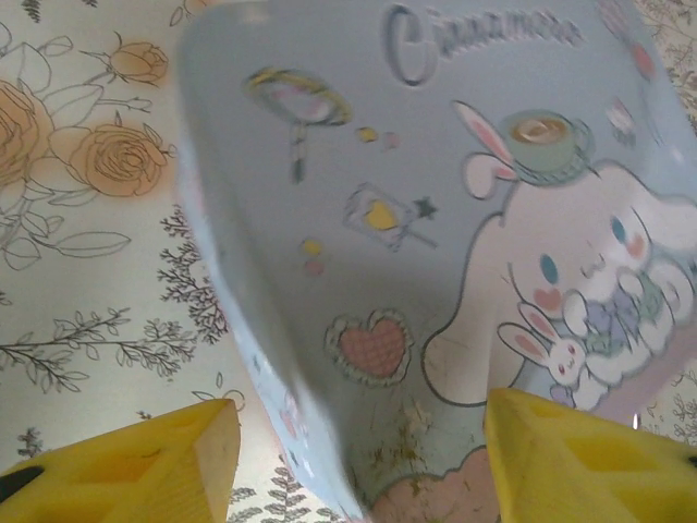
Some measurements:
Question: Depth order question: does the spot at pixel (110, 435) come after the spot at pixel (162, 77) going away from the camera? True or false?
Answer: false

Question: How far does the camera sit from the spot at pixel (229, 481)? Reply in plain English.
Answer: I'd estimate 9.1 centimeters.

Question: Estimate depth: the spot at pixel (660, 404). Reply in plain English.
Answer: Depth: 23.0 centimeters.

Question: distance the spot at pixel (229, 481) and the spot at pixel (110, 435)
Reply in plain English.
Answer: roughly 2.9 centimeters

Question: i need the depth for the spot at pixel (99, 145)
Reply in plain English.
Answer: Somewhere near 14.3 centimeters.

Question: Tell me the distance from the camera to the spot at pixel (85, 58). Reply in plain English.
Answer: I'd say 14.7 centimeters.

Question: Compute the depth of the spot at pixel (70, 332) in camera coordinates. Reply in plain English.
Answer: Roughly 12.7 centimeters.

